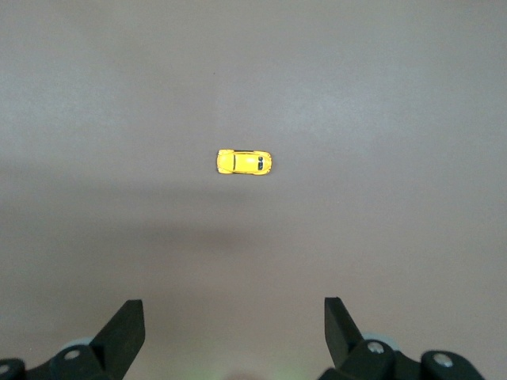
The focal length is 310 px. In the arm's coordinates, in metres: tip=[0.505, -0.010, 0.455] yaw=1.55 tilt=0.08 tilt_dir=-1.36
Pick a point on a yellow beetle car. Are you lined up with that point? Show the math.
Yellow beetle car: at (233, 161)
Going straight down, the gripper lands at: (266, 189)
Gap right in the image ≈ -0.062 m
Gap up in the image ≈ 0.058 m
Image right, in the arm's axes = (cos(yaw), sin(yaw)) = (cos(1.55), sin(1.55)) = (0.021, 1.000)
Image up, in the arm's axes = (-sin(yaw), cos(yaw)) = (-1.000, 0.021)
Move = gap right * image right + gap up * image up = -0.062 * (0.021, 1.000) + 0.058 * (-1.000, 0.021) = (-0.059, -0.061) m
Goal = tip + move = (0.505, -0.010) + (-0.059, -0.061) = (0.446, -0.071) m
Length of the move = sqrt((-0.059)^2 + (-0.061)^2) = 0.085 m
Lined up (within 0.02 m)? 0.085 >= 0.02, so no
